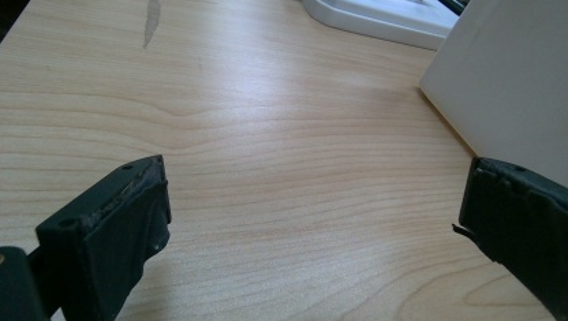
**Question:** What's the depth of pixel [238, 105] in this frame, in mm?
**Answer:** 182 mm

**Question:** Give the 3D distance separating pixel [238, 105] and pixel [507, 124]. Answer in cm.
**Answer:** 17.9 cm

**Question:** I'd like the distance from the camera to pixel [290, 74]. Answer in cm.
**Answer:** 22.5 cm

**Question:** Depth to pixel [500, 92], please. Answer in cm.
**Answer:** 20.1 cm

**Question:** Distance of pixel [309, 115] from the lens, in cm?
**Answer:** 19.8 cm

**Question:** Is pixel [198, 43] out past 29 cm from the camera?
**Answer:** no

